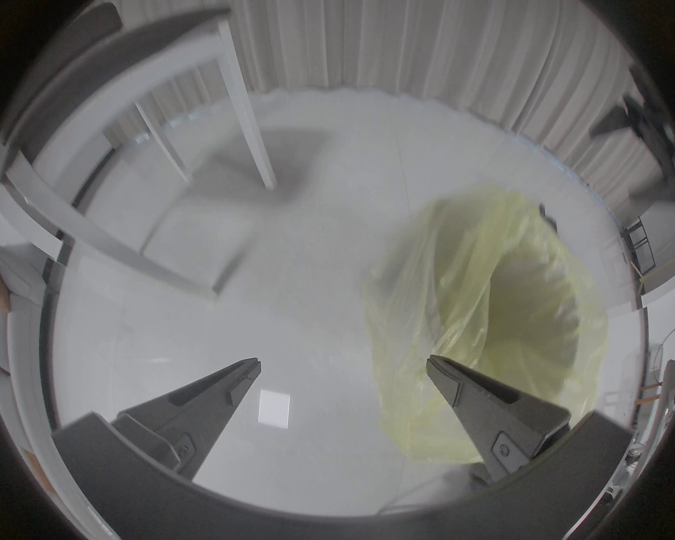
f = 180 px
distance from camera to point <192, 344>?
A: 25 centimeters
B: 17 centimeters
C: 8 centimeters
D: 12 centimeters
A
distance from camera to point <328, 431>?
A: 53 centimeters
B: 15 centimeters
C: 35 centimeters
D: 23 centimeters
D
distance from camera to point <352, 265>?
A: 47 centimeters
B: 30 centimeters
B
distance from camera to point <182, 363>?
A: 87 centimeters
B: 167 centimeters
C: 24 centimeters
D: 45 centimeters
C
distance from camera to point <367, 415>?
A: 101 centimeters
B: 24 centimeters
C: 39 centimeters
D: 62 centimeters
B
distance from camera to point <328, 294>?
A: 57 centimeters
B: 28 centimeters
B
